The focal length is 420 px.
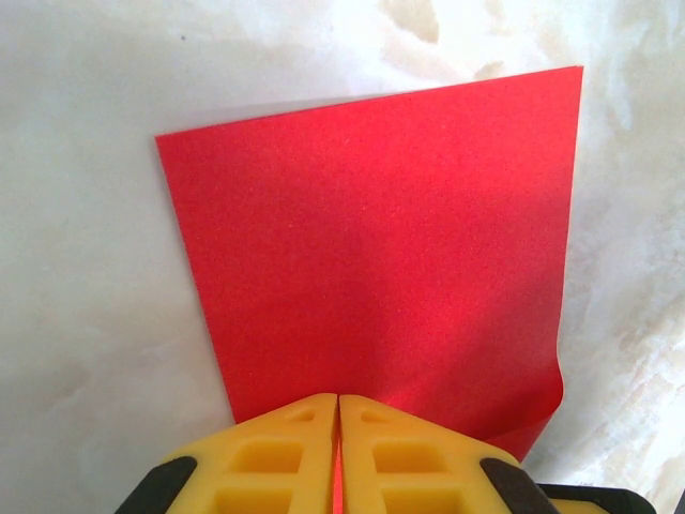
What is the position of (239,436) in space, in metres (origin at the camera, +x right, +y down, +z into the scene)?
(-0.016, 0.030, 0.071)

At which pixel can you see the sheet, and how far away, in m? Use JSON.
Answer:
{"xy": [375, 246], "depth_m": 0.085}

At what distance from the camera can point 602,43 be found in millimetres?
98

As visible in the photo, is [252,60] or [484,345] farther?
[484,345]

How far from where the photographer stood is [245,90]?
65 millimetres

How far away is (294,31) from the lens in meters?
0.07

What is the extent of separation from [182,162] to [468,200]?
6.0 cm

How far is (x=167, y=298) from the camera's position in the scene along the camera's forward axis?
6.9cm

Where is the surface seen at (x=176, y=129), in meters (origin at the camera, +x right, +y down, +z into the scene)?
(-0.024, -0.019, 0.062)

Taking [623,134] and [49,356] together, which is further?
[623,134]

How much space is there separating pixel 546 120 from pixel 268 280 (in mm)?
74

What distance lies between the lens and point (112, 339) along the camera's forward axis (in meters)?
0.07

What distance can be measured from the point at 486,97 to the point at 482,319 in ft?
0.18

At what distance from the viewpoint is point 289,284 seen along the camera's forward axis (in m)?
0.08

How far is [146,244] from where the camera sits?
65 mm

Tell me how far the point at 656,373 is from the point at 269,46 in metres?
0.19

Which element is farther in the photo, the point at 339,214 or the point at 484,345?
the point at 484,345

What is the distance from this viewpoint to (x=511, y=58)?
87mm
